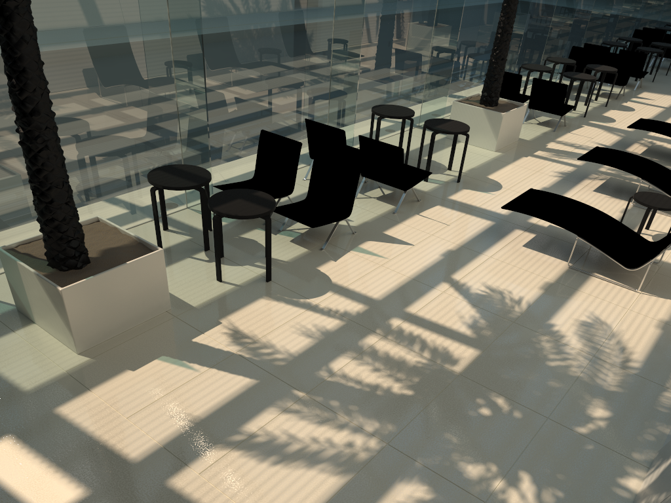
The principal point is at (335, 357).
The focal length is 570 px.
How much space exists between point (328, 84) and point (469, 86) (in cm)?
480

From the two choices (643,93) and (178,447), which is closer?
(178,447)

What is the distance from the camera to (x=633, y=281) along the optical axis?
665 centimetres

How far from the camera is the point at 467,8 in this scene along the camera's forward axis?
1061 centimetres

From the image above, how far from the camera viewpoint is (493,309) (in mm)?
5948

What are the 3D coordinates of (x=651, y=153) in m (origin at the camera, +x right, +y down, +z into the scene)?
(5.92, -3.82, 10.69)

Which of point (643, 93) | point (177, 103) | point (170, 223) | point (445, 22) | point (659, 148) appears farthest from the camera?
point (643, 93)

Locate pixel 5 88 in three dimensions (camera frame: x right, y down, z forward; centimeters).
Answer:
(-297, -243, 515)

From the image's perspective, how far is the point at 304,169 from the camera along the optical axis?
878 centimetres

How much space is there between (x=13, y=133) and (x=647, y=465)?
6.21 meters

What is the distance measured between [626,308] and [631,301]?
19 centimetres

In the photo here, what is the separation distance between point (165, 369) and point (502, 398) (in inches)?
113

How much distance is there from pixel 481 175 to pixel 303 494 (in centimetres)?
699

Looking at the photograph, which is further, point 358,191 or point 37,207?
point 358,191

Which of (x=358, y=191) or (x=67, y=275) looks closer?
(x=67, y=275)

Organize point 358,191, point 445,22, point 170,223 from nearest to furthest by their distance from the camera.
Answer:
1. point 170,223
2. point 358,191
3. point 445,22

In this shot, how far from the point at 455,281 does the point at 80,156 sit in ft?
13.8

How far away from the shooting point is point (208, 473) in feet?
13.1

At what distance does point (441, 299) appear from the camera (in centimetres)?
603

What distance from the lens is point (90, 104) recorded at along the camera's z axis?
5819mm

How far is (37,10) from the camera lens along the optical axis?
508cm

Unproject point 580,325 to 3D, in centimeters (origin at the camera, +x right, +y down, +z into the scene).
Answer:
(250, -33, 582)

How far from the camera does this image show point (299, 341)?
5.27 metres
